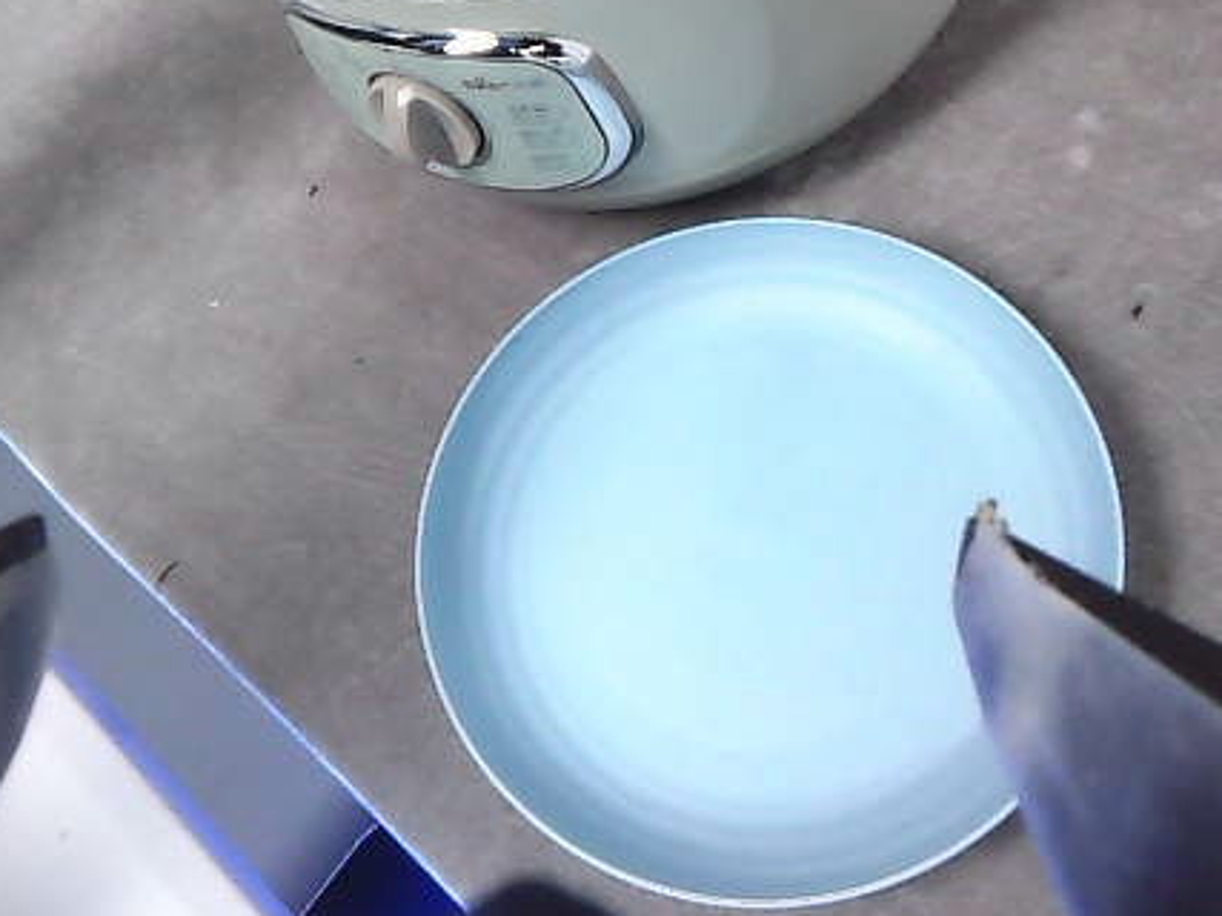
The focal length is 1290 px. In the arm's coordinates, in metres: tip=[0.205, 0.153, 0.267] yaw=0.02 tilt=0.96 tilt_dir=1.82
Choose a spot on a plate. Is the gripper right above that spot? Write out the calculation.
Plate: at (708, 476)
Where the gripper would land: (792, 887)
Gap right in the image ~ -0.014 m
Gap up in the image ~ 0.117 m
Image right, in the arm's axes = (cos(yaw), sin(yaw)) = (cos(0.02), sin(0.02)) = (1.000, 0.020)
Image up, in the arm's axes = (-sin(yaw), cos(yaw)) = (-0.020, 1.000)
Move = gap right * image right + gap up * image up = -0.014 * (1.000, 0.020) + 0.117 * (-0.020, 1.000) = (-0.016, 0.117) m
Target = tip + move = (0.205, 0.153) + (-0.016, 0.117) = (0.189, 0.270) m
Distance to move = sqrt((-0.016)**2 + 0.117**2) = 0.118 m
Lined up (within 0.02 m)? 0.118 >= 0.02, so no
